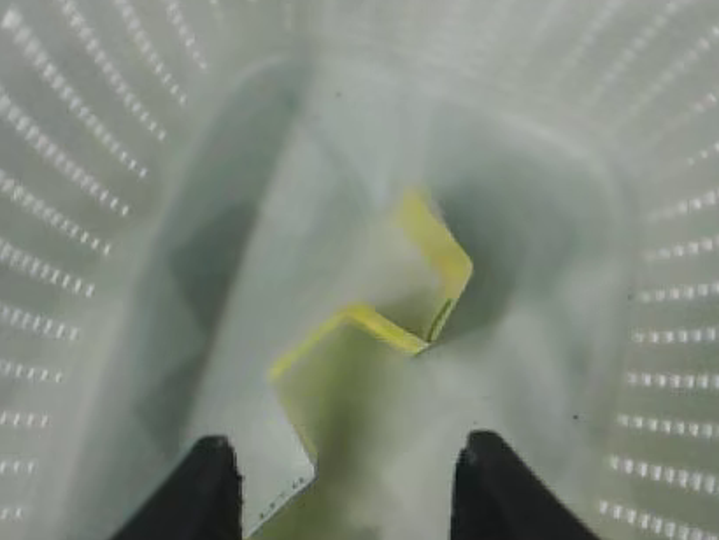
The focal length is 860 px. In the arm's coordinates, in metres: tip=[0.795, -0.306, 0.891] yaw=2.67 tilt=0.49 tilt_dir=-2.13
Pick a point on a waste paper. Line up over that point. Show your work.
Waste paper: at (355, 412)
Going straight down, the gripper lands at: (318, 403)
Error right in the image: about 0.009 m
Error up in the image: about -0.002 m
Image right, in the arm's axes = (cos(yaw), sin(yaw)) = (cos(2.67), sin(2.67)) = (-0.891, 0.454)
Image up, in the arm's axes = (-sin(yaw), cos(yaw)) = (-0.454, -0.891)
Move = error right * image right + error up * image up = 0.009 * (-0.891, 0.454) + (-0.002) * (-0.454, -0.891) = (-0.007, 0.006) m
New position = tip + move = (0.795, -0.306) + (-0.007, 0.006) = (0.788, -0.300) m
Length of the move = sqrt((-0.007)^2 + 0.006^2) = 0.009 m
Already lined up (within 0.02 m)? 0.009 < 0.02, so yes
